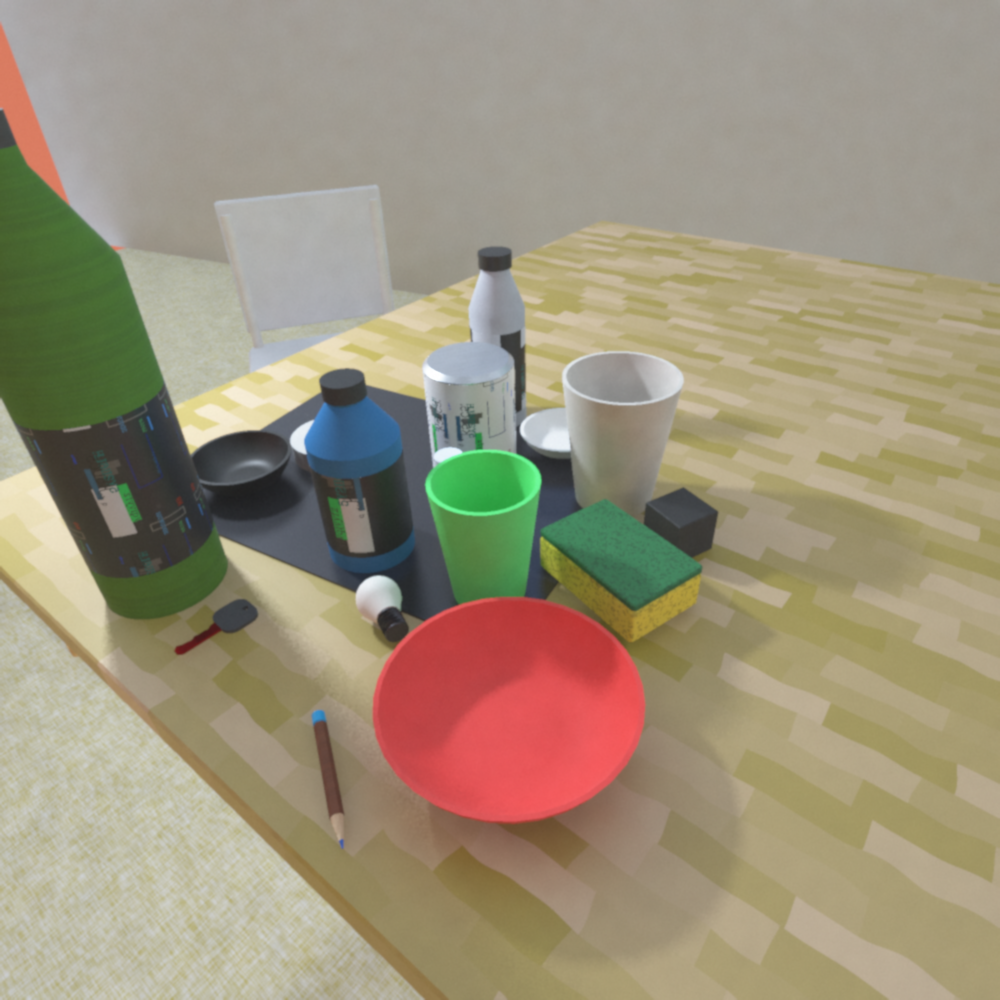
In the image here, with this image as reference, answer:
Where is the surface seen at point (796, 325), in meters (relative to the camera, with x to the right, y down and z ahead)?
(0.371, -0.219, 0.869)

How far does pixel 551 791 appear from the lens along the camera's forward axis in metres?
0.366

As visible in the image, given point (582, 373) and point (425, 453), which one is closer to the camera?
point (582, 373)

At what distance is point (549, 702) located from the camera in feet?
1.370

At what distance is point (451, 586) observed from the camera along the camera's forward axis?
505mm

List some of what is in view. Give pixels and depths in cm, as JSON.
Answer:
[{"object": "key", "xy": [224, 623], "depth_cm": 48.1}, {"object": "cup", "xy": [619, 431], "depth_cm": 50.2}]

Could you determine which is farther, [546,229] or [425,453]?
[546,229]

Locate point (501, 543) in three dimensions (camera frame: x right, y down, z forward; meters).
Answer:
(0.001, 0.027, 0.434)

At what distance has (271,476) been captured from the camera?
589 mm

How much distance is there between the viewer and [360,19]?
2.984 metres

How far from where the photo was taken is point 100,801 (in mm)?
1364

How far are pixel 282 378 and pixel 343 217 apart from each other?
1.244 metres

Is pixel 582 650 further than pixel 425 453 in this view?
No

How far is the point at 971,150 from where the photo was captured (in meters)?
2.279

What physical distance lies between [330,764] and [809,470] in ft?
1.525

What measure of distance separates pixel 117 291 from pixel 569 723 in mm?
357

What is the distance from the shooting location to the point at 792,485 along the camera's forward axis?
595 mm

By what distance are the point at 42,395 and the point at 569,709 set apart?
1.145 ft
